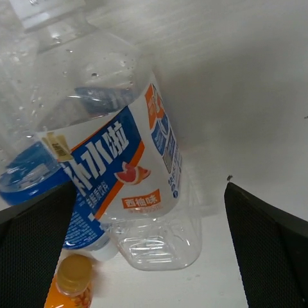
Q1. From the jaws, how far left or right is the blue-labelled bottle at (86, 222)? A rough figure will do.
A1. About 45 mm left, I think.

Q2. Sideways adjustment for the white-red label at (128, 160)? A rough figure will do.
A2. Roughly 10 mm left for the white-red label at (128, 160).

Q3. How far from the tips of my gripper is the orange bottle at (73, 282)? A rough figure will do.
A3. 214 mm.

